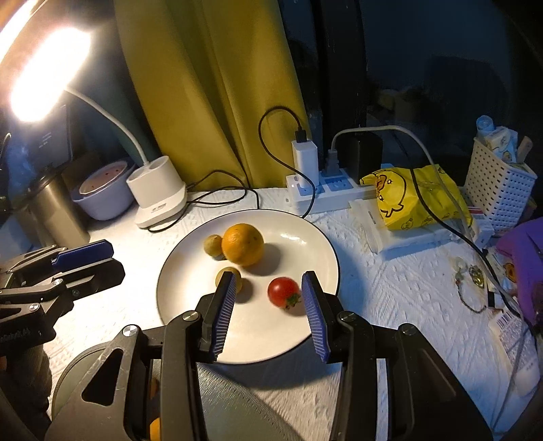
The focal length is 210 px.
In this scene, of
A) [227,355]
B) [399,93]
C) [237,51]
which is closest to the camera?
[227,355]

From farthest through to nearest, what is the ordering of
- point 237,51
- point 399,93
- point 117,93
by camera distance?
point 399,93
point 117,93
point 237,51

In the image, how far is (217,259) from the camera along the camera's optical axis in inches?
9.13

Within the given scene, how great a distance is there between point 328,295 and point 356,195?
0.20 meters

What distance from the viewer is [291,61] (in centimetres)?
18.9

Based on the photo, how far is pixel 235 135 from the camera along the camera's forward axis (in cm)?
29.6

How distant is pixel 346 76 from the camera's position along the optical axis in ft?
0.81

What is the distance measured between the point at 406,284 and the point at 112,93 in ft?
1.56

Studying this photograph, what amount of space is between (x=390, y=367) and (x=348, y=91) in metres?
0.34

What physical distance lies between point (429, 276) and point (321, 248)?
12.9 cm

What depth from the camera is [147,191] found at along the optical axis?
0.31 meters

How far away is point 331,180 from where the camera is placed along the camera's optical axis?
0.29 metres

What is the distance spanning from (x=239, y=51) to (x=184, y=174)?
0.24 meters

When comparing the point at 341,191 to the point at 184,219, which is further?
the point at 184,219

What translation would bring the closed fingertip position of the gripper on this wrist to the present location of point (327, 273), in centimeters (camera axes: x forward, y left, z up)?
(4.9, -5.1, -0.9)

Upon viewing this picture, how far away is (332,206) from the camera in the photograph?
271 millimetres

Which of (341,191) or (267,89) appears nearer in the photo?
(267,89)

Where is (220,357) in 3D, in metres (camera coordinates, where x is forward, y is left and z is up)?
(0.130, 0.036, -0.101)

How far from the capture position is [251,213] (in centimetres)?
25.1

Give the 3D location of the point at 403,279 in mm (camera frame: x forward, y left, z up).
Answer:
(178, -139, -59)

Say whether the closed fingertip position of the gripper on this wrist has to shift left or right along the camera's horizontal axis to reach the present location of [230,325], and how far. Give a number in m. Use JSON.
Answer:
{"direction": "left", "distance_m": 0.035}

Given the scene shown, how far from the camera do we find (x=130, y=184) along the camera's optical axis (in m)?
0.30

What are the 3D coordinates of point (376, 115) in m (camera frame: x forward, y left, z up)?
(0.328, -0.209, 0.208)

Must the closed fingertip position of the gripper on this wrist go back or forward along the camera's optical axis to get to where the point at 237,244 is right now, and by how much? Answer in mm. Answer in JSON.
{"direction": "forward", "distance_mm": 66}

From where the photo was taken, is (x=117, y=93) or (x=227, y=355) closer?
(x=227, y=355)

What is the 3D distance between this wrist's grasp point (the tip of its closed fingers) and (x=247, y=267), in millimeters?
91

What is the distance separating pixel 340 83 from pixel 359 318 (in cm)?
31.8
